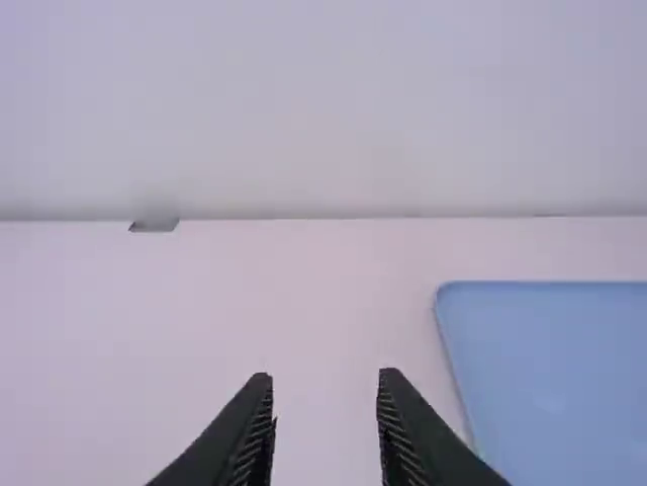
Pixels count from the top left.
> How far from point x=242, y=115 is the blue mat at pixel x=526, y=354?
16.8in
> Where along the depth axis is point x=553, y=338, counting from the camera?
15.1in
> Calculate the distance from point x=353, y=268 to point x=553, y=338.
8.8in
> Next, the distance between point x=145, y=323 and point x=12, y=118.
13.9in
